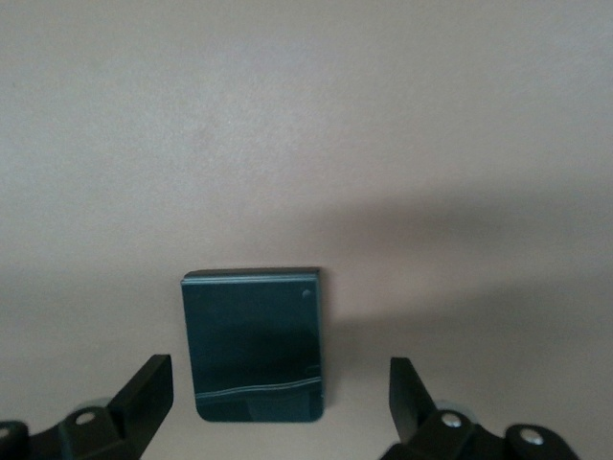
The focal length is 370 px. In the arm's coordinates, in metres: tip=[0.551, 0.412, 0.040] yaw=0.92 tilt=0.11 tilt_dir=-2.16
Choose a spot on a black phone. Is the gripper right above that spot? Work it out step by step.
Black phone: pixel (253, 340)
Where the gripper would land: (293, 338)
Offset right in the image ≈ -0.022 m
Offset up in the image ≈ -0.001 m
Image right, in the arm's axes = (cos(yaw), sin(yaw)) = (cos(0.92), sin(0.92)) = (0.606, 0.796)
Image up, in the arm's axes = (-sin(yaw), cos(yaw)) = (-0.796, 0.606)
Move = offset right × image right + offset up × image up = -0.022 × (0.606, 0.796) + (-0.001) × (-0.796, 0.606) = (-0.013, -0.018) m
Goal = tip + move = (0.551, 0.412) + (-0.013, -0.018) = (0.538, 0.394) m
Distance to move = √((-0.013)² + (-0.018)²) = 0.022 m
Lined up (within 0.02 m)? 0.022 ≥ 0.02, so no
